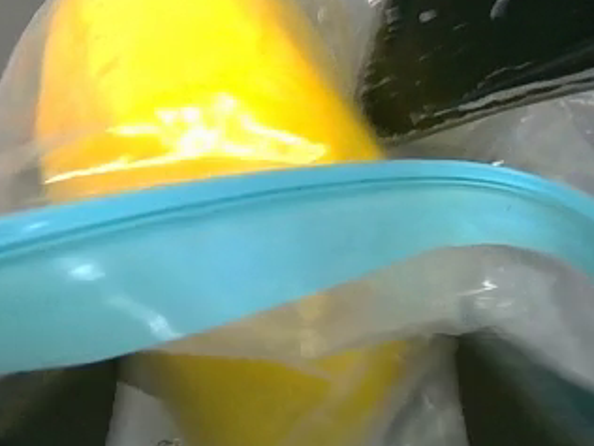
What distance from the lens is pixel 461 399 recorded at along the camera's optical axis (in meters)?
0.132

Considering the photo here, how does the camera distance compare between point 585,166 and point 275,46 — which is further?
point 585,166

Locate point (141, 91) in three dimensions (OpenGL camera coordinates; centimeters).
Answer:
(-2.6, 2.2, -12.5)

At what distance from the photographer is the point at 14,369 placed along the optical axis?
0.089 meters

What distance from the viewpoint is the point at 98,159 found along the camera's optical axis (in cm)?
12.2

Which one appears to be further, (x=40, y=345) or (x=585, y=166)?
(x=585, y=166)

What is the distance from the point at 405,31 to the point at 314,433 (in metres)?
0.072

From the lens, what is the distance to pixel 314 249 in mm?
98

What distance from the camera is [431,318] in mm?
125

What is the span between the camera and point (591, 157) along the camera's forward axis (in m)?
0.181

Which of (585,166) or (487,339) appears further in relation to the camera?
(585,166)

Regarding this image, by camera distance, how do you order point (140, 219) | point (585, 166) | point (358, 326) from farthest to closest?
point (585, 166)
point (358, 326)
point (140, 219)

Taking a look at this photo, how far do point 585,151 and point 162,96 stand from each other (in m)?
0.109

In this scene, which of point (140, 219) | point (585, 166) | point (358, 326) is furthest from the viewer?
point (585, 166)

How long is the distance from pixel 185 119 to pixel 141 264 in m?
0.039

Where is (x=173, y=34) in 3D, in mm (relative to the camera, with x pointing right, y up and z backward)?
(-22, 33, -129)

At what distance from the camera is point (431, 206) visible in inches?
4.00

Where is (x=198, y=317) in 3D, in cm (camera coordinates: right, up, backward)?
(-1.3, -1.2, -9.5)

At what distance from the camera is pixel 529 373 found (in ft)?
0.353

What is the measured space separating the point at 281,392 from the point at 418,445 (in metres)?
0.046

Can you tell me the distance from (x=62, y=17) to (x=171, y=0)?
24 mm

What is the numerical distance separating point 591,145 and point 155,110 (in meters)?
0.113

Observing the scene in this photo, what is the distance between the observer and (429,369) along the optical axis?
5.76 inches
